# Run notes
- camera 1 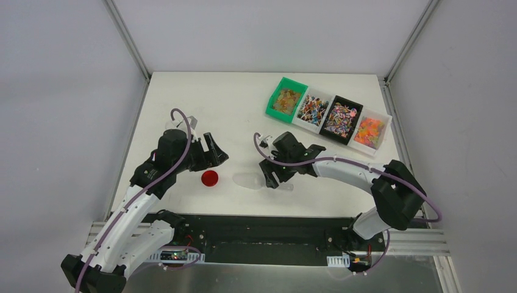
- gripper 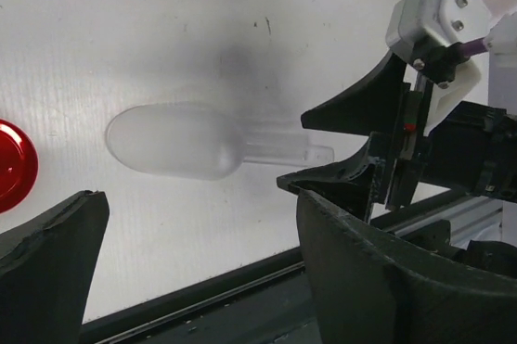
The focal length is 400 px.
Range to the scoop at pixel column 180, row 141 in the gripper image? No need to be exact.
Roughly 34 cm
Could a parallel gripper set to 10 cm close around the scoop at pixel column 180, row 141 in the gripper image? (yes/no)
Yes
